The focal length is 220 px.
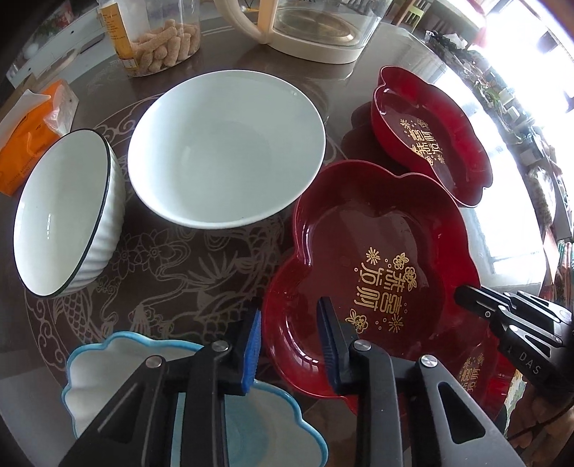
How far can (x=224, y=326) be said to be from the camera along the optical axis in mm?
137

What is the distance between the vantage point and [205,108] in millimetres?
125

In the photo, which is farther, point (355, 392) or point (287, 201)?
point (287, 201)

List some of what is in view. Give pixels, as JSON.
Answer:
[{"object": "blue-rimmed dish", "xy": [106, 364]}]

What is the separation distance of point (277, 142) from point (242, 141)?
0.025 meters

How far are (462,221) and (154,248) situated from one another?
9.47 inches

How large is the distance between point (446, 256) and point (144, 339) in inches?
8.79

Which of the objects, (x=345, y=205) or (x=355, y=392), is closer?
(x=355, y=392)

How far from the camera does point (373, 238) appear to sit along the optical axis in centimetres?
16.2

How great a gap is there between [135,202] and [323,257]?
151mm

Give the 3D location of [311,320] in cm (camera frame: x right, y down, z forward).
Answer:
(1.6, 5.7, 14.0)

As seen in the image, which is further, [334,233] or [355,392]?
[334,233]

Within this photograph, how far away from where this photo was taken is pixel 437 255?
6.45 inches

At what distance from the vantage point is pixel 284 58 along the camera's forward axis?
20.8cm

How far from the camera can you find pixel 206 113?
0.418ft

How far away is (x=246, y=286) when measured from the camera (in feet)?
0.480

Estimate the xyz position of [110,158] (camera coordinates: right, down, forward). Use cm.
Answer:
(-9.9, -4.4, 9.1)

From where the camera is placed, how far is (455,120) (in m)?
0.200
